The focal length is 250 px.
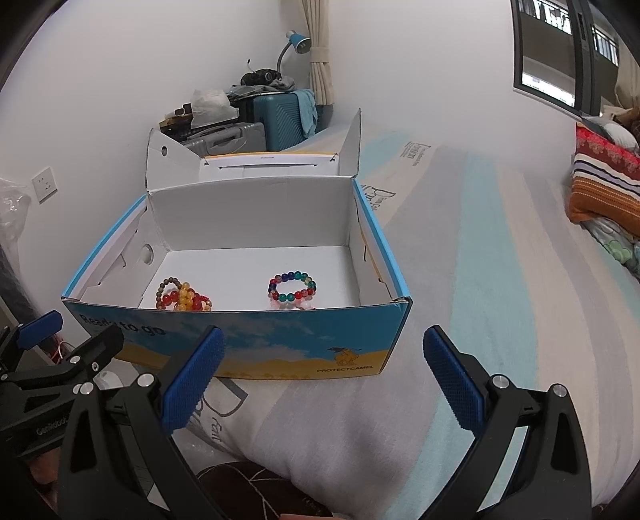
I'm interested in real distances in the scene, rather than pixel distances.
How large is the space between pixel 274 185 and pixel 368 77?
1132 mm

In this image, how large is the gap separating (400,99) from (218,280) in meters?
1.217

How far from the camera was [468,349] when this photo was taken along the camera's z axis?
0.808ft

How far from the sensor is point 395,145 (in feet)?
3.184

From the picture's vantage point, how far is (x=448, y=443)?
165 mm

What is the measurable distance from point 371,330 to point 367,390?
0.090 meters

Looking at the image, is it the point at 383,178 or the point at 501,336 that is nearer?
the point at 501,336

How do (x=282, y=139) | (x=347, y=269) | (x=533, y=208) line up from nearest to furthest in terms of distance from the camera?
1. (x=347, y=269)
2. (x=533, y=208)
3. (x=282, y=139)

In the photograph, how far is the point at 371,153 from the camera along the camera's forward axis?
0.893 m

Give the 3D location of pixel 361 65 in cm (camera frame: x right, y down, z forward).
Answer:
(18.3, -102.5, 98.8)

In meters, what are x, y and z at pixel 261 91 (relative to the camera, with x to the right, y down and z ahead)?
(-0.296, -0.757, 0.888)

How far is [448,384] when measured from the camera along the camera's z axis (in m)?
0.080

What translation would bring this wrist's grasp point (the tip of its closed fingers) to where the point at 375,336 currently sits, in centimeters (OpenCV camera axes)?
(3.6, 2.2, 5.3)

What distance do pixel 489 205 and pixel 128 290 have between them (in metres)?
0.839

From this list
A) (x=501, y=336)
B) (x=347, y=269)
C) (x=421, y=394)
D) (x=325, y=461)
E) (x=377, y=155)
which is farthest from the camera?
(x=377, y=155)

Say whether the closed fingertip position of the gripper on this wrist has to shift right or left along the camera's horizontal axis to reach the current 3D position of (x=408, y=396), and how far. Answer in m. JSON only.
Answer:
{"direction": "right", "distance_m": 0.081}

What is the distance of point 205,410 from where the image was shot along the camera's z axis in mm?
204

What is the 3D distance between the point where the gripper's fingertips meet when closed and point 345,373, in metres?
0.120

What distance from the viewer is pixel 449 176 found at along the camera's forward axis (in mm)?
757

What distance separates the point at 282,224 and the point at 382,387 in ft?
0.880

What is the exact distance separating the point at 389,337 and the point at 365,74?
4.385 feet

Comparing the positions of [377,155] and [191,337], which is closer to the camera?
[191,337]

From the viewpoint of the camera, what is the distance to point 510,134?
0.835 metres

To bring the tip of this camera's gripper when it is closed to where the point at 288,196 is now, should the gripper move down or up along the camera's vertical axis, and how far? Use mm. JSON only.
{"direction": "up", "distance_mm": 129}

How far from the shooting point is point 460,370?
7.3 centimetres

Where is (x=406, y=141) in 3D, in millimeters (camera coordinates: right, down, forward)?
(370, -558, 1012)

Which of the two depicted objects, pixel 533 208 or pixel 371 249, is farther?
pixel 533 208
